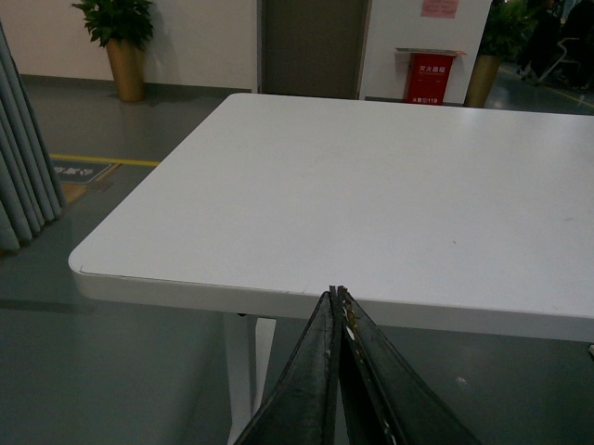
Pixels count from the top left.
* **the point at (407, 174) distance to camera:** 47.6 centimetres
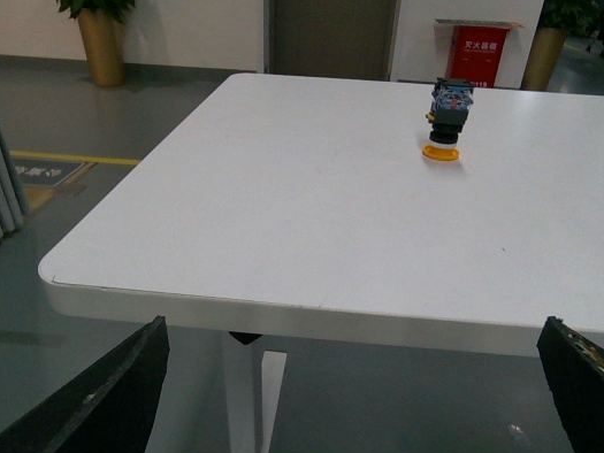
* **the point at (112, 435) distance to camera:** 7.7 centimetres
